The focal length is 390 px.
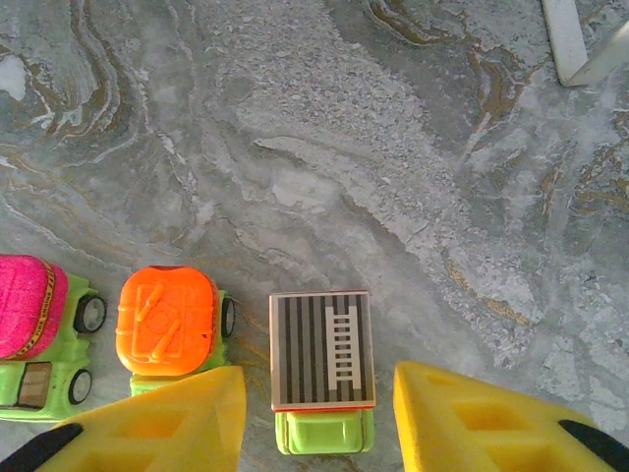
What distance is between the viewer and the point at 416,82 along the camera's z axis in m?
0.15

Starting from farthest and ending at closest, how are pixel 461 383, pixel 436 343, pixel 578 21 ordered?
pixel 578 21, pixel 436 343, pixel 461 383

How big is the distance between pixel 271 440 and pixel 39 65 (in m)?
0.17

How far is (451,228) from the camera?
0.14 m

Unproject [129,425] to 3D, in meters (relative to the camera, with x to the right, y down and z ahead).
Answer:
(-0.033, 0.034, 0.068)

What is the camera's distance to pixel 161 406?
0.07m

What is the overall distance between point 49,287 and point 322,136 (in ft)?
0.34

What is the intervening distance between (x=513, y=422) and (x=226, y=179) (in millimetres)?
117

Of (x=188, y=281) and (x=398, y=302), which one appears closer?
(x=188, y=281)

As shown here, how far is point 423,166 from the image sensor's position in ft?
0.47

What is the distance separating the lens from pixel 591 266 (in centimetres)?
13.4

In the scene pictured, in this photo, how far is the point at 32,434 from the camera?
129mm

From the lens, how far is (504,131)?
145 millimetres

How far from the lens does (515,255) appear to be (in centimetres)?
13.6

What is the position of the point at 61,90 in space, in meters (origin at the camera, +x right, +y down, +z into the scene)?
(-0.104, -0.059, 0.155)

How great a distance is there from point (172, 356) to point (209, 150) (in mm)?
81

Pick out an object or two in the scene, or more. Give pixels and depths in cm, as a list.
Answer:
- ladder-topped truck (322, 349): 9.6 cm

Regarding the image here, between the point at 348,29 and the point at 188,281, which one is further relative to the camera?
the point at 348,29
